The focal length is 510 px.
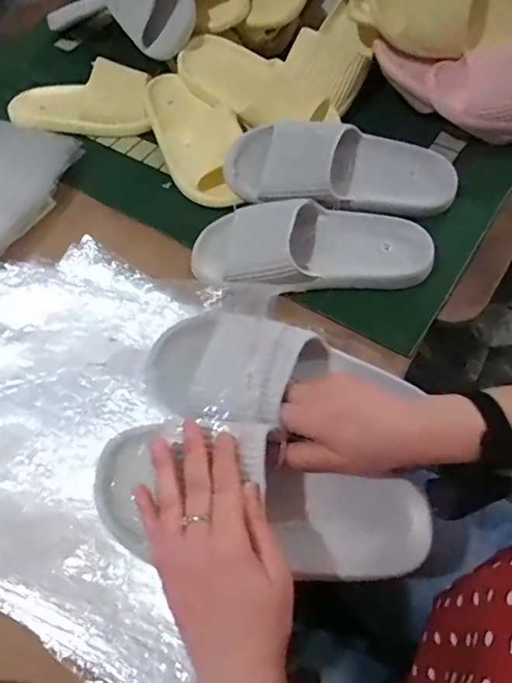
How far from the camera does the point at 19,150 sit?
73.3cm

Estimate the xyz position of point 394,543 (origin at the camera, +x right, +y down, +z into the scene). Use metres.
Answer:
(0.112, 0.164, 0.412)

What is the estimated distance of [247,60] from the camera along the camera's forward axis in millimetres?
721

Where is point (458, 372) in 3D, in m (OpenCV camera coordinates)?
(0.413, 0.064, 1.038)

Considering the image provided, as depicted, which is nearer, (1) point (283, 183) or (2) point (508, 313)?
(1) point (283, 183)

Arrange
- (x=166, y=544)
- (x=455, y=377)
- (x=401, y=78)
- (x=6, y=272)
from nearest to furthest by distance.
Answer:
(x=166, y=544)
(x=6, y=272)
(x=401, y=78)
(x=455, y=377)

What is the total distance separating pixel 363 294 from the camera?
0.60 meters

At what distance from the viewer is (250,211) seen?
608mm

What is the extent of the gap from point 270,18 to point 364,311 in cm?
53.4

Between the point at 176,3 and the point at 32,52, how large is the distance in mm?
374

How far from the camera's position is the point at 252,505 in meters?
0.34

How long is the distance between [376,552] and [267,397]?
0.503ft

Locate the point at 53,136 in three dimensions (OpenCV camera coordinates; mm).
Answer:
(-295, -299, 743)

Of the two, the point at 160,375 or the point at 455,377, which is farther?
the point at 455,377

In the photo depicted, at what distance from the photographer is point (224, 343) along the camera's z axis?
1.434 feet

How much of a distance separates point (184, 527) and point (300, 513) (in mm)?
119

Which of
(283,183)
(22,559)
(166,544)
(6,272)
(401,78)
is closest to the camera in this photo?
(166,544)

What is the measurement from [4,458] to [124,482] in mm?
160

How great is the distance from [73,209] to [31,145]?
0.12 meters

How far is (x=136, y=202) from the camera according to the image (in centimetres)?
71.5

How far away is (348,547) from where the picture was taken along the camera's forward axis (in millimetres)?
408

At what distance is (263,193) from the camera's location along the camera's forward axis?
650 millimetres
